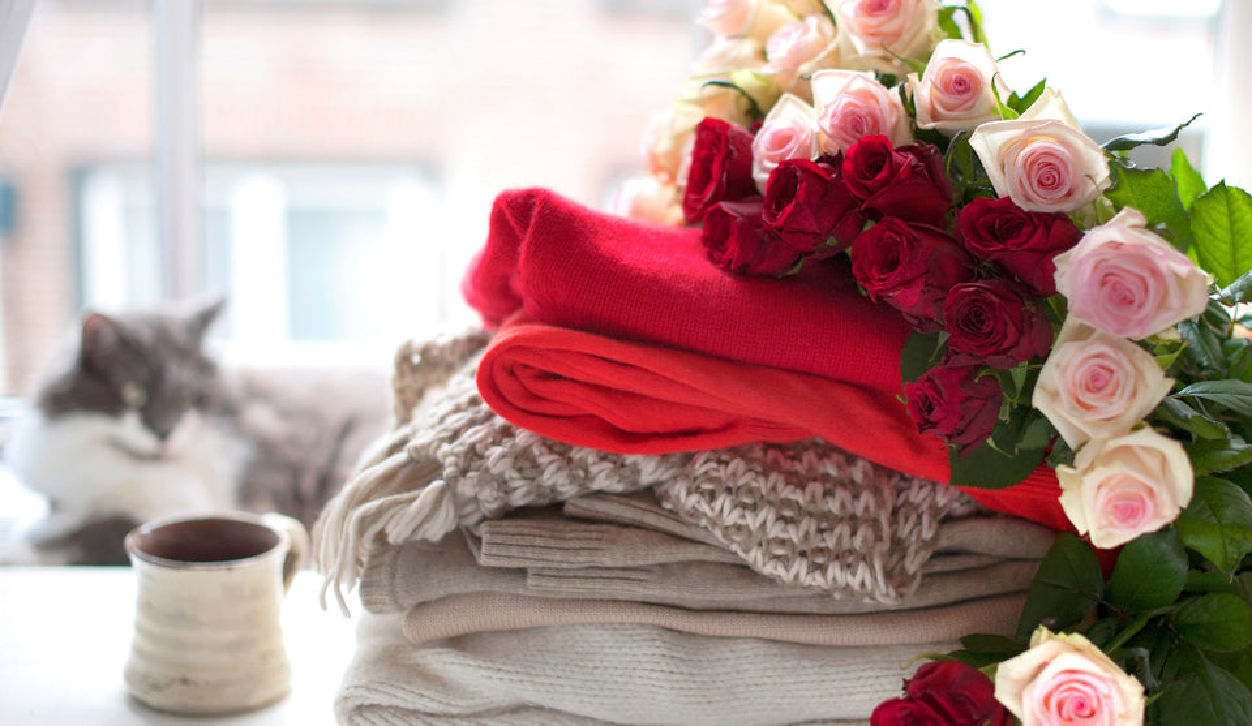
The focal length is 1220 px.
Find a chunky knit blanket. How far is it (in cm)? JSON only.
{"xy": [706, 488], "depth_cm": 61.4}
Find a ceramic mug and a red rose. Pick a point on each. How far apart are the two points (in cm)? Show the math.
Ceramic mug: pixel (213, 611), depth ≈ 65.8 cm
Red rose: pixel (910, 269), depth ≈ 53.8 cm
Offset across the image ≈ 39.0 cm
Depth offset = 65.8 - 53.8 = 12.0 cm
Distance = sqrt(offset across the image^2 + depth offset^2) = sqrt(39.0^2 + 12.0^2) = 40.8 cm
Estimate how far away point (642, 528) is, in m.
0.64
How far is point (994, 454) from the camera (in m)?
0.55
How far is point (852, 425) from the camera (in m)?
0.60
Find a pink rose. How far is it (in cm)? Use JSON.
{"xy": [1130, 279], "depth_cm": 47.8}
